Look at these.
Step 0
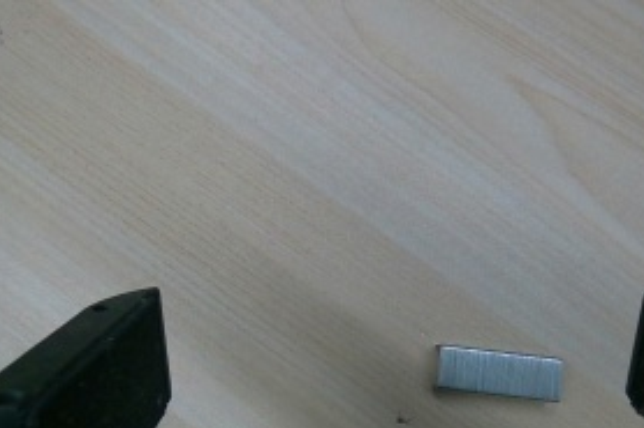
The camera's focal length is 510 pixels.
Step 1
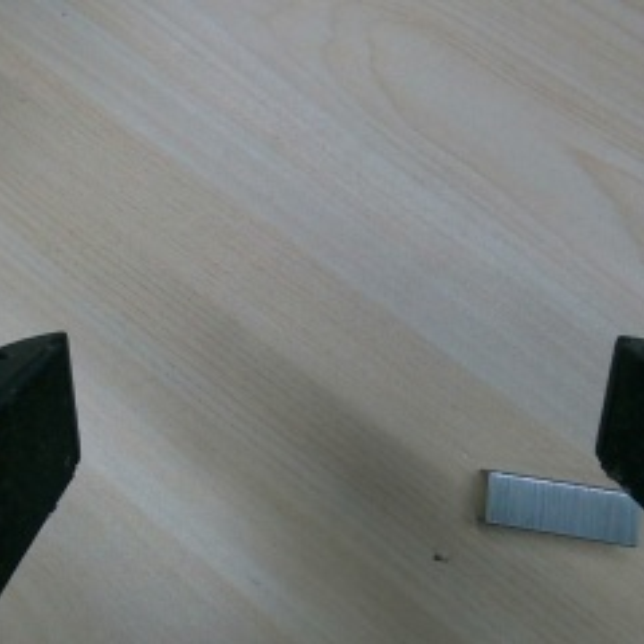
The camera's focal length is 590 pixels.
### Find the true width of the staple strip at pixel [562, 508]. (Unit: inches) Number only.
0.5

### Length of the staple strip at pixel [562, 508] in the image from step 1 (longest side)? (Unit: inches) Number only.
1.4

